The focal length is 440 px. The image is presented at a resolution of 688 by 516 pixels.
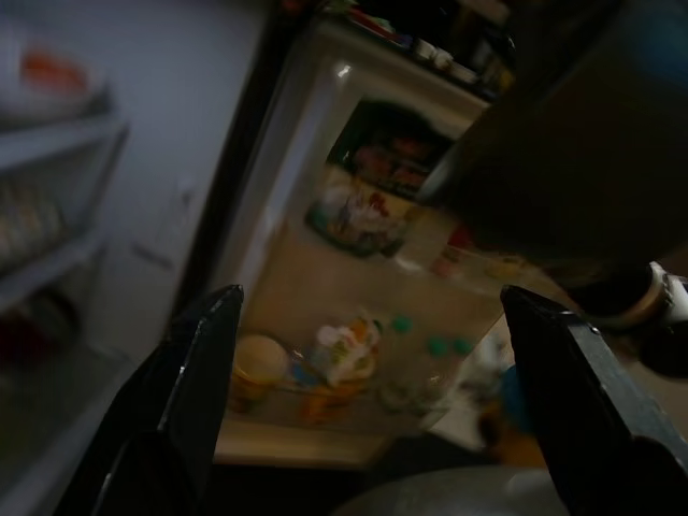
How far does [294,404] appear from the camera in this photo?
0.667 metres

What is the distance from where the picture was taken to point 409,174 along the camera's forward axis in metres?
0.506

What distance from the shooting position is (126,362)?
2.289 feet

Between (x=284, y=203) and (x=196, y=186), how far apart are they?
127mm

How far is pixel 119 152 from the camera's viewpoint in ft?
1.867

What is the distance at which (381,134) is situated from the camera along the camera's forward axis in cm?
47.9

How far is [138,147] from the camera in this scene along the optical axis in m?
0.565

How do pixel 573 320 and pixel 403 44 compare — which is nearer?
pixel 573 320

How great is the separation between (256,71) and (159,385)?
1.671ft

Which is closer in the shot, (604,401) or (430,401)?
(604,401)

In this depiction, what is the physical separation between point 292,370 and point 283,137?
337 mm

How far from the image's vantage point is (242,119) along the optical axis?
54.2 cm

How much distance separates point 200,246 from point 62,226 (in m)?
0.184

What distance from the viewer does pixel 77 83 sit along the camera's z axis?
1.615 feet

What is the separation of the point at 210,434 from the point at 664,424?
0.075 m

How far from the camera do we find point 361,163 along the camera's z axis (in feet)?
1.629

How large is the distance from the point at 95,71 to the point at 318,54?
10.29 inches

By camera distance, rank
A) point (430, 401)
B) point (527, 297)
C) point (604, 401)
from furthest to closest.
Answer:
point (430, 401) → point (527, 297) → point (604, 401)

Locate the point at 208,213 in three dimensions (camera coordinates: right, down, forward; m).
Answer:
(-0.183, -0.052, 0.596)

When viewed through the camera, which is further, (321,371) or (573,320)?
(321,371)

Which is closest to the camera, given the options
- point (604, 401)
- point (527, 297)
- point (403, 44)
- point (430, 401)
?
point (604, 401)

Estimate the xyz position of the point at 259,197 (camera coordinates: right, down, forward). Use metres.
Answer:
(-0.109, -0.072, 0.576)

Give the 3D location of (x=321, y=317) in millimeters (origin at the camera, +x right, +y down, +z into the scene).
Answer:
(-32, 100, 669)
